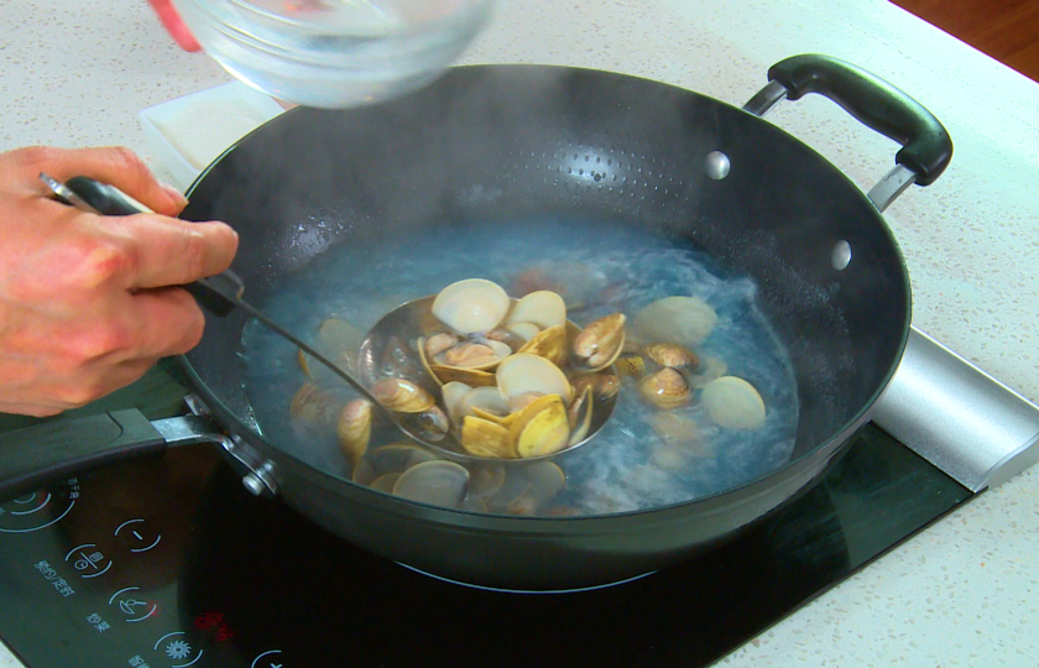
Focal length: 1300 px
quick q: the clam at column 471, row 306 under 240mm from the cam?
no
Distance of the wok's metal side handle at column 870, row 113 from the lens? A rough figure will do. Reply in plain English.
Relative to the camera, the wok's metal side handle at column 870, row 113 sits at a depth of 571mm.
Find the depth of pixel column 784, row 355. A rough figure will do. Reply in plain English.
The range from the camera to pixel column 784, row 355 is 602mm.
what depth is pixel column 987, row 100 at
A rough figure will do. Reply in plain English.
The camera sees pixel column 987, row 100 at a depth of 704mm.
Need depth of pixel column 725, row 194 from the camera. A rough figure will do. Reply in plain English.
From the viewpoint of this photo, pixel column 725, row 194 is 636mm away.
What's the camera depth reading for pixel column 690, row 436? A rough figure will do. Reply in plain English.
The depth of pixel column 690, row 436 is 557mm.
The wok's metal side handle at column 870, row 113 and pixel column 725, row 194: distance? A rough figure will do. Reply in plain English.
Pixel column 725, row 194 lies at a distance from the wok's metal side handle at column 870, row 113 of about 88mm.
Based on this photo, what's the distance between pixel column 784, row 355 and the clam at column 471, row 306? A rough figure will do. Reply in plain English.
A string stretched from pixel column 784, row 355 to the clam at column 471, row 306 would measure 147mm.
